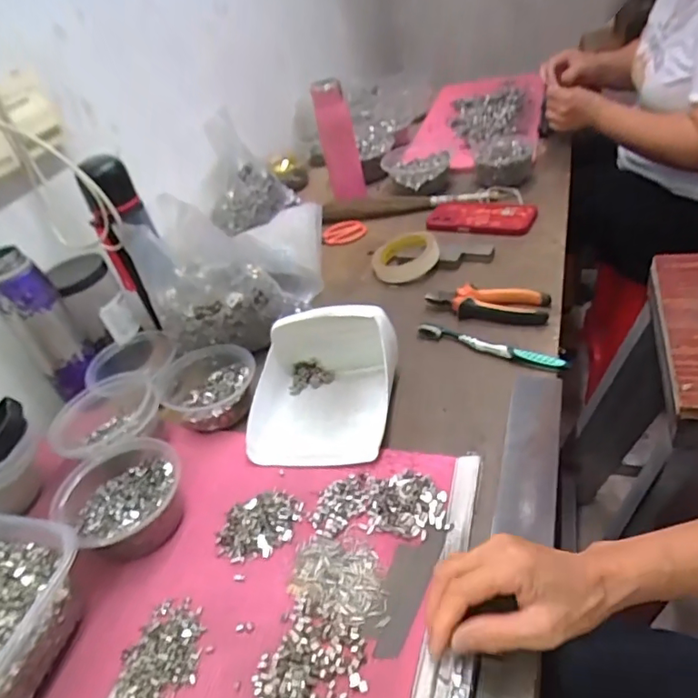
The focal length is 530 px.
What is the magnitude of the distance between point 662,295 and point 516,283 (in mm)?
184

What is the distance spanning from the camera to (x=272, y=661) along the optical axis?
397 mm

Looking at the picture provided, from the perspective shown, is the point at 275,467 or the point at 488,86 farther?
the point at 488,86

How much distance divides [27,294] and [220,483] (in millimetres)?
315

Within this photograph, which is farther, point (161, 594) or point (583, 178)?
point (583, 178)

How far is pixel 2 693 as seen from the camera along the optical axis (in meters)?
0.384

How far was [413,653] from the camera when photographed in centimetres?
38.3

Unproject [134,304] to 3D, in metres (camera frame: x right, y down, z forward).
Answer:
(-0.306, -0.063, 0.760)

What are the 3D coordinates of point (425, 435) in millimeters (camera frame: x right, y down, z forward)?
(79, 89, 549)

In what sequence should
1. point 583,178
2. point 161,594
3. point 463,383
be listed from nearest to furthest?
1. point 161,594
2. point 463,383
3. point 583,178

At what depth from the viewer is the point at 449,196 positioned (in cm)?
91.8

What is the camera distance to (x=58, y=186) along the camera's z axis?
0.683 meters

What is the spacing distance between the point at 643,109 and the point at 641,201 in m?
0.193

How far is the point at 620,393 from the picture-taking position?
93.3cm

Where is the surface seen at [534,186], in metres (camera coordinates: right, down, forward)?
(0.316, -0.276, 0.908)

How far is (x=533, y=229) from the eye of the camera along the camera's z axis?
0.806 meters

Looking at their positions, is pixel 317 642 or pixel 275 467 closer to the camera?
pixel 317 642

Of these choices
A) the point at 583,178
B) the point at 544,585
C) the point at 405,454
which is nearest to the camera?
the point at 544,585

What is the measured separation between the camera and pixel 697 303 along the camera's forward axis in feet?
2.202

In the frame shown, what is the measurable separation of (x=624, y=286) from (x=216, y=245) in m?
1.066

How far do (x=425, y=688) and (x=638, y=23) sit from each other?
1.811m

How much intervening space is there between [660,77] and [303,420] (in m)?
0.947

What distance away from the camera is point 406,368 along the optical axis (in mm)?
642
